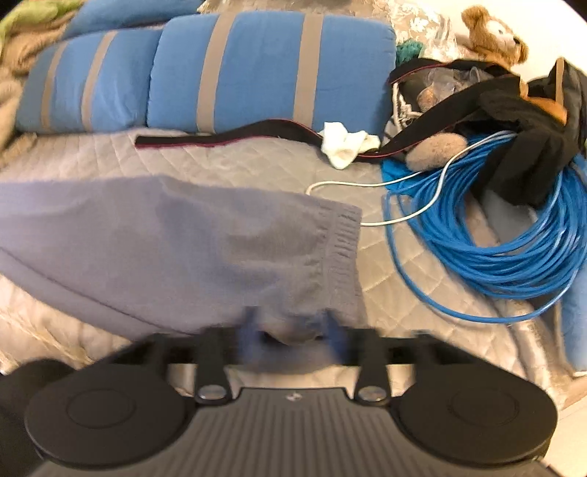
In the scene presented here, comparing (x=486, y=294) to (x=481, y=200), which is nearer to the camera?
(x=486, y=294)

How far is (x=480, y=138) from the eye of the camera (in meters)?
0.362

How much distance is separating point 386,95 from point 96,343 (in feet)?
2.076

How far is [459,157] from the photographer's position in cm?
36.6

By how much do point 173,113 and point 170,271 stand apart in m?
0.516

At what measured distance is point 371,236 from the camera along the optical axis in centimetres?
31.8

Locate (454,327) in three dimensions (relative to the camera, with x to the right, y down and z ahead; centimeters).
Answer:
(15.9, 7.6, 22.4)

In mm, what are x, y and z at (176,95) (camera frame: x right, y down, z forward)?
(-271, -362, 525)

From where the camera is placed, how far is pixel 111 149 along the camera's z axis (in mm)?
478

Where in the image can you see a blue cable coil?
[495, 228]

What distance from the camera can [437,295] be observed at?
0.835 feet

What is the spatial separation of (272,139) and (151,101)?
35.5cm

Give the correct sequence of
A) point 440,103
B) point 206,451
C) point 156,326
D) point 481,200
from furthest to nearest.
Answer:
point 440,103 → point 481,200 → point 156,326 → point 206,451

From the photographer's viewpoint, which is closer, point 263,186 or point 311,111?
point 263,186

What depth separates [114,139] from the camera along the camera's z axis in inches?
20.34

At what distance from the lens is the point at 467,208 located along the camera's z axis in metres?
0.376

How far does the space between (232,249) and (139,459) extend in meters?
0.188

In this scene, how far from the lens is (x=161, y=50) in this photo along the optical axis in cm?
48.8
